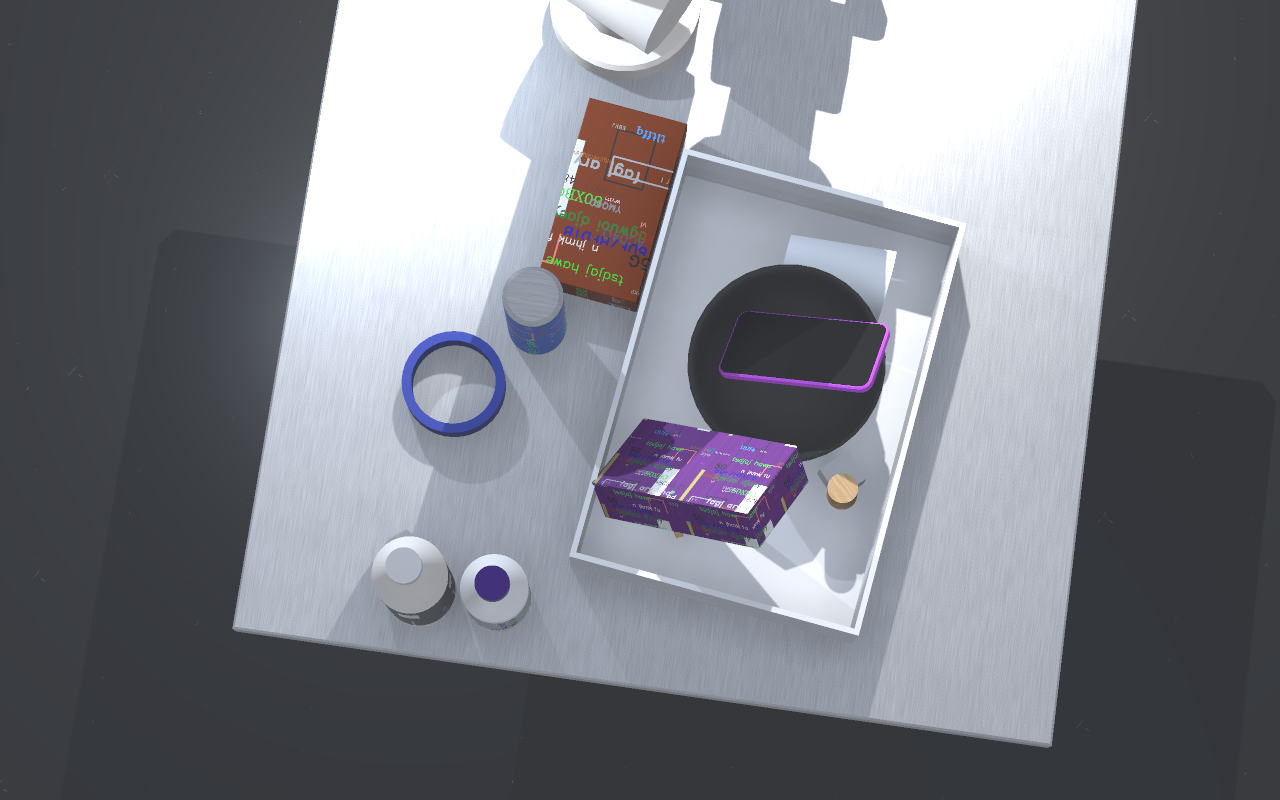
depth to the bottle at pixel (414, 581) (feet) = 7.5
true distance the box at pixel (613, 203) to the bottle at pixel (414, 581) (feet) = 1.4
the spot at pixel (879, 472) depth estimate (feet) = 8.2
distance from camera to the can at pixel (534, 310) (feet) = 7.8
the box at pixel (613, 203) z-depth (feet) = 8.2
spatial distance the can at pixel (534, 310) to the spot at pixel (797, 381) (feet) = 0.8
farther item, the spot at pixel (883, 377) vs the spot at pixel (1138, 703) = spot at pixel (1138, 703)
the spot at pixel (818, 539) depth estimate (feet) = 8.2
